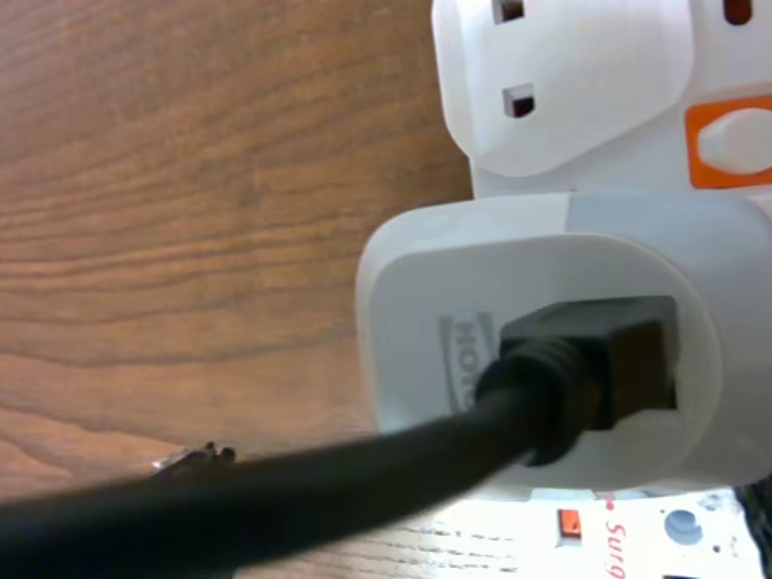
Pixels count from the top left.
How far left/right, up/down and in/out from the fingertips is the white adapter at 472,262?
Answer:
right: 1 mm, up: 43 mm and back: 1 mm
